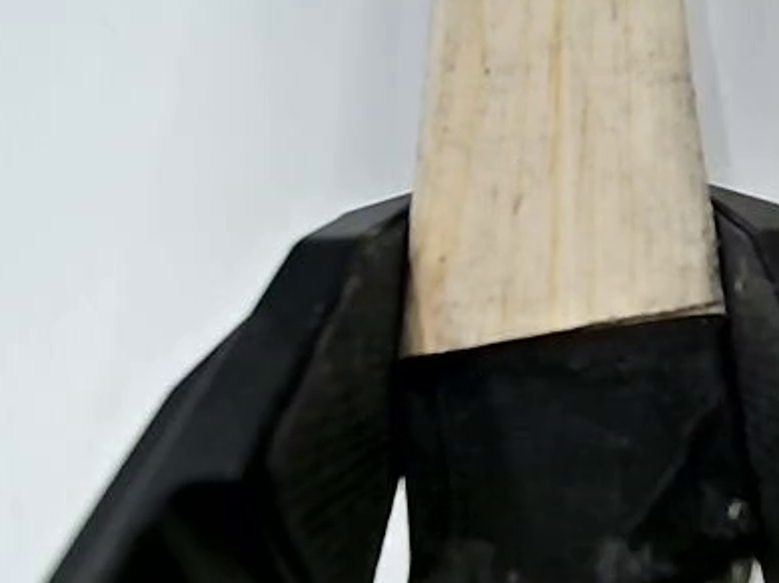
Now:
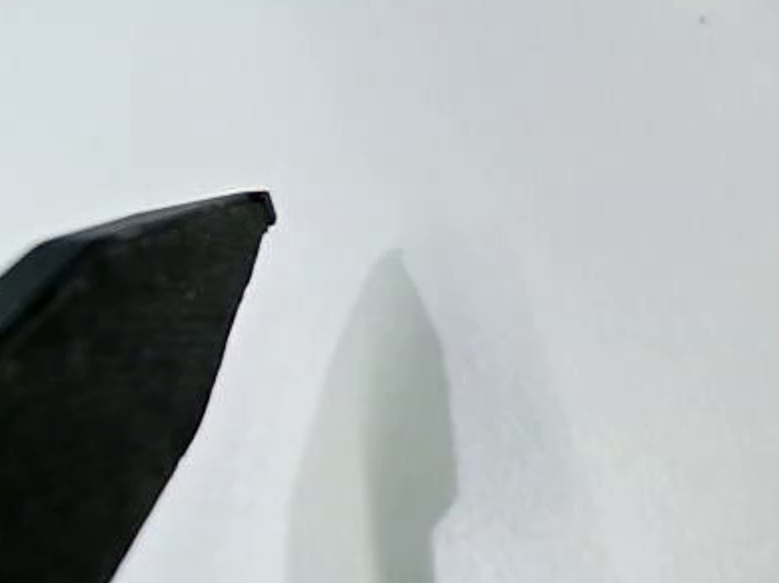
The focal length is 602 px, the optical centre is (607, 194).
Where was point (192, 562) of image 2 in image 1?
[263, 74]
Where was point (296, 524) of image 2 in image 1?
[329, 69]
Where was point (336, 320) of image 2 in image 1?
out of view
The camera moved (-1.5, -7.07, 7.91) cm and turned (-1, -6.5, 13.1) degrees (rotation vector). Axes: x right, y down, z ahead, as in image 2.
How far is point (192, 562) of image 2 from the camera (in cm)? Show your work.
Match in image 1: (263, 74)
Lens distortion: small
With the camera's turn undone = (263, 74) rotated by (1, 6.5, -13.1) degrees = (329, 140)
Disparity in y = 140 − 562 = -422 px
Pixels from centre = 140 − 194 = -54 px
Depth = (focal length × move down − pixels from centre × move ahead) ÷ disparity = (602 × (-7.07) − (-54) × 7.91) ÷ (-422) = (-4256.14 − (-427.14)) ÷ (-422) = -3829 ÷ (-422) = 9.1 cm
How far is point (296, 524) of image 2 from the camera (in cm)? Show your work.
Match in image 1: (329, 69)
Lens distortion: small
With the camera's turn undone = (329, 69) rotated by (1, 6.5, -13.1) degrees = (386, 120)
Disparity in y = 120 − 524 = -404 px
Pixels from centre = 120 − 194 = -74 px
Depth = (focal length × move down − pixels from centre × move ahead) ÷ disparity = (602 × (-7.07) − (-74) × 7.91) ÷ (-404) = (-4256.14 − (-585.34)) ÷ (-404) = -3670.8 ÷ (-404) = 9.1 cm
